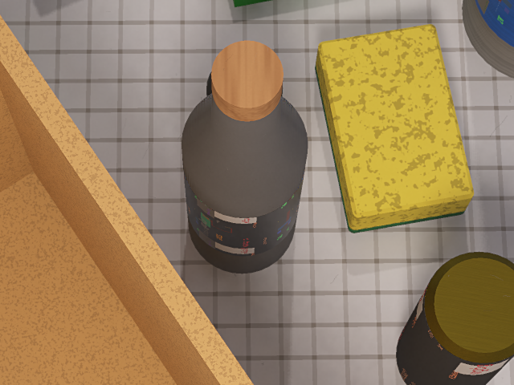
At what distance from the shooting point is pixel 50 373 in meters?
0.836

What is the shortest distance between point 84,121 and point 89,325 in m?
0.119

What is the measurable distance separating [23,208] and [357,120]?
19.2 centimetres

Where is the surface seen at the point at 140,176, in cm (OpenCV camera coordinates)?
(-6.5, -0.9, 87.2)

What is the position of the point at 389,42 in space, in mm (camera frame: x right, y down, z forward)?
(74, -83, 859)

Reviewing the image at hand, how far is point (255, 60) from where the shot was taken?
2.119 ft

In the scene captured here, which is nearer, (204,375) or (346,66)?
(204,375)

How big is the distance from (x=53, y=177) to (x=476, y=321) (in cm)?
21.9

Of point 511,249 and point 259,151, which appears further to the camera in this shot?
point 511,249

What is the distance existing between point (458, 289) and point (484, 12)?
200mm

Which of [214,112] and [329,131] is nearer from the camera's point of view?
[214,112]

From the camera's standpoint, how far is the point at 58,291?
2.786ft

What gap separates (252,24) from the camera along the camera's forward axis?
899 mm

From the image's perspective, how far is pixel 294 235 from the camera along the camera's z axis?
0.864 meters

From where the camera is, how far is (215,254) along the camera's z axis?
83.0cm

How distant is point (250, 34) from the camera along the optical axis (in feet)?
2.945

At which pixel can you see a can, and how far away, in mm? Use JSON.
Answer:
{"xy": [461, 324], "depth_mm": 715}

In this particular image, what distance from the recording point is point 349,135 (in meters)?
0.843
